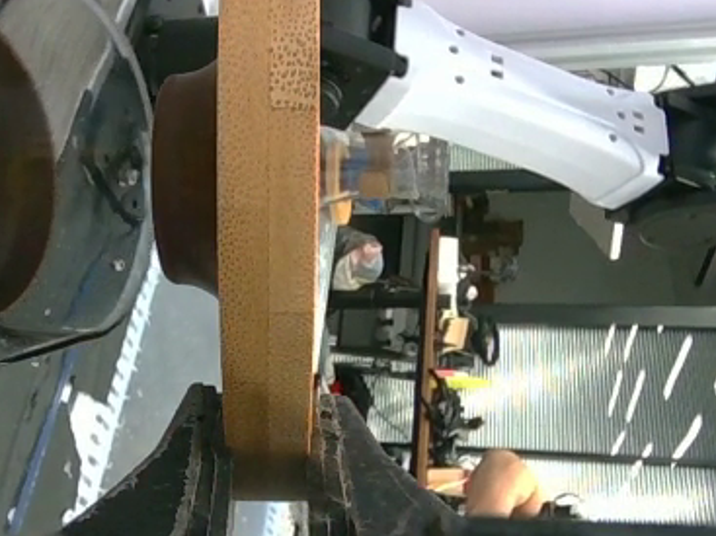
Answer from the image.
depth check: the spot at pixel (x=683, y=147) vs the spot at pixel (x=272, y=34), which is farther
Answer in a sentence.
That would be the spot at pixel (x=683, y=147).
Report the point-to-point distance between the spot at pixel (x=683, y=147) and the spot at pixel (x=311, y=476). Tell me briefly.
roughly 44.8 centimeters
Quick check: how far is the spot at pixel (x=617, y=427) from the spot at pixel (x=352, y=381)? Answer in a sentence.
It's about 146.5 centimeters.
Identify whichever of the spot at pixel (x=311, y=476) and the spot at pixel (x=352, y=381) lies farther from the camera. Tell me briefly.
The spot at pixel (x=352, y=381), by depth.
